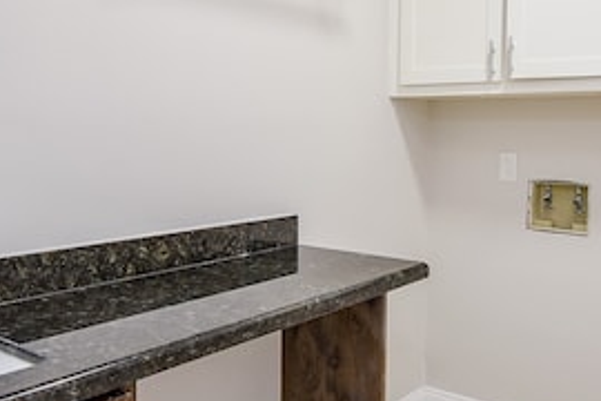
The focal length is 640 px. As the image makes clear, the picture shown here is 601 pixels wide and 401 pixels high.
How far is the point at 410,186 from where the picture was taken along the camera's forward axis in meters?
2.74

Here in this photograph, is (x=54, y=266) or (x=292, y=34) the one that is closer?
(x=54, y=266)

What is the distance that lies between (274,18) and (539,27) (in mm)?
930

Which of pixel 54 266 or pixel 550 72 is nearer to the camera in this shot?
pixel 54 266

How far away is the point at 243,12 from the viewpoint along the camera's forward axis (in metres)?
1.99

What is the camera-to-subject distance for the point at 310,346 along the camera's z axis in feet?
6.74

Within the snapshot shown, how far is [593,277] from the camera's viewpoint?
2372 mm

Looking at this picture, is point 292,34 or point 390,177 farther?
point 390,177

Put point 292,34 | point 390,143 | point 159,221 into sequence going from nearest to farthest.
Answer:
point 159,221, point 292,34, point 390,143

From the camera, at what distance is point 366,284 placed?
1631 mm

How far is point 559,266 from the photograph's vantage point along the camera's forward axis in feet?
8.07

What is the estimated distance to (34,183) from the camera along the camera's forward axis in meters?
1.58

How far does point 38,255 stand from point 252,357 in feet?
2.60

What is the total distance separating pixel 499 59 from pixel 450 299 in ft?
3.61

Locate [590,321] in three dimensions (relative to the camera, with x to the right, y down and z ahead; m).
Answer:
(1.13, 0.47, 2.39)

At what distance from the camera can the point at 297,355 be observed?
2.10m

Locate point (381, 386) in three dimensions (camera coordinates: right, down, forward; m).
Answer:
(0.24, 0.53, 1.87)

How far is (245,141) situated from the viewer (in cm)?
205

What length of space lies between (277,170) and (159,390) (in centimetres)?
76

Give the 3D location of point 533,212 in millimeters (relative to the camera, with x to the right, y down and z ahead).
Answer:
(953, 46, 2516)

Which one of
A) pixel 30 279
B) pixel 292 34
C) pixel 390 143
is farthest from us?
pixel 390 143

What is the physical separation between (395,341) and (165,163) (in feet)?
4.48

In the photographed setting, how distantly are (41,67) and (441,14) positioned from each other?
4.92 feet
